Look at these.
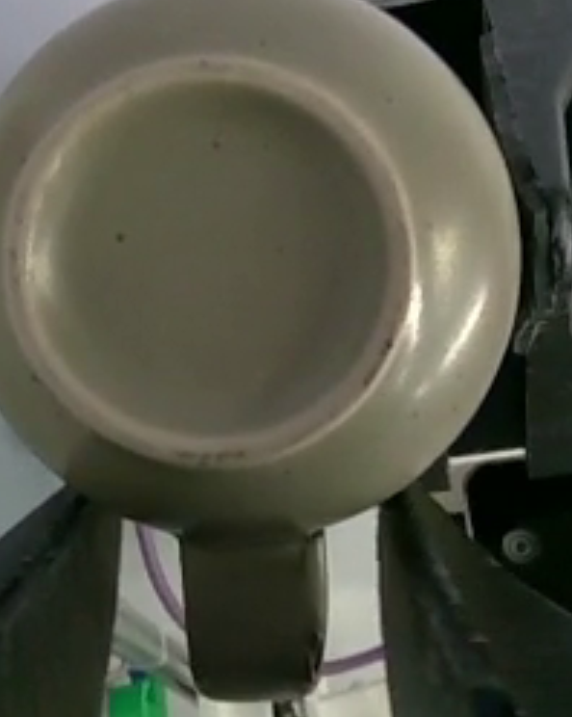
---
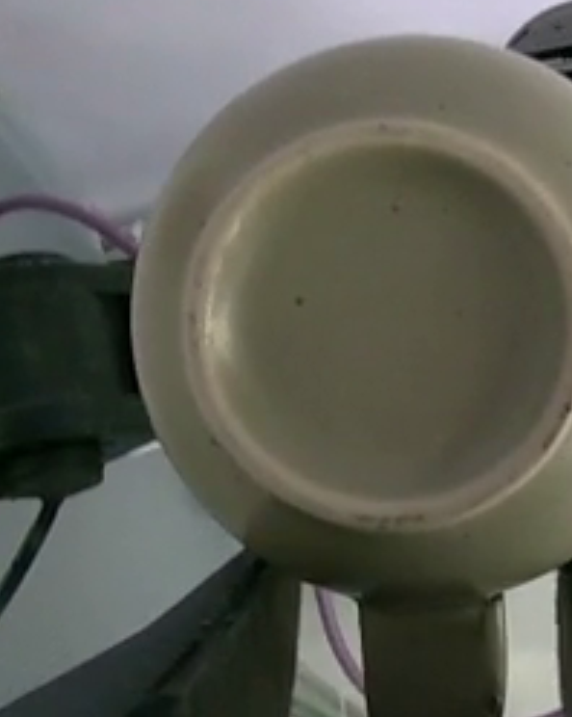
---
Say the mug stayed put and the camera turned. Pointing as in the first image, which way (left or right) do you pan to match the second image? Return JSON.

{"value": "left"}

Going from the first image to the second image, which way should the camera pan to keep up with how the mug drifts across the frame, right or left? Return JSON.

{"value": "right"}

